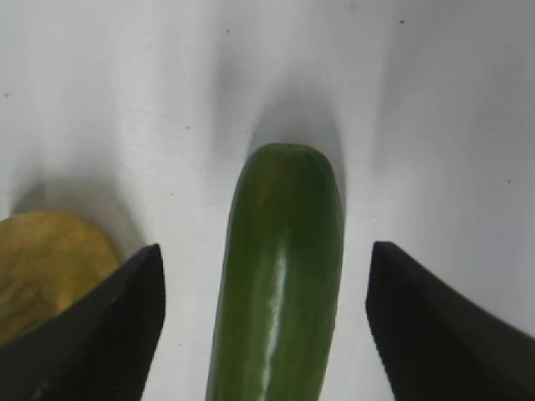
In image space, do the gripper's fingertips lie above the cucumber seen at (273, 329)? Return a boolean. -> true
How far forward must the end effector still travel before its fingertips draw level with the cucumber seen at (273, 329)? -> ~0.4 inches
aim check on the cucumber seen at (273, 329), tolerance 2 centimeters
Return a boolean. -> false
